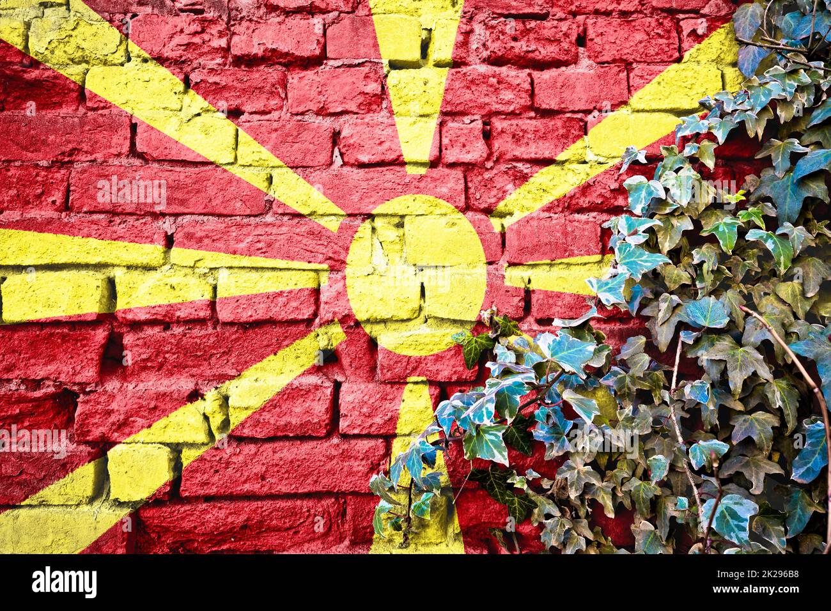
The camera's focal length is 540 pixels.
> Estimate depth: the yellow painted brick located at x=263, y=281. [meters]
about 0.677 m
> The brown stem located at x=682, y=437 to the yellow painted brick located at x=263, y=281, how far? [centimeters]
about 54.6 cm
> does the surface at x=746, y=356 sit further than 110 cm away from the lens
no
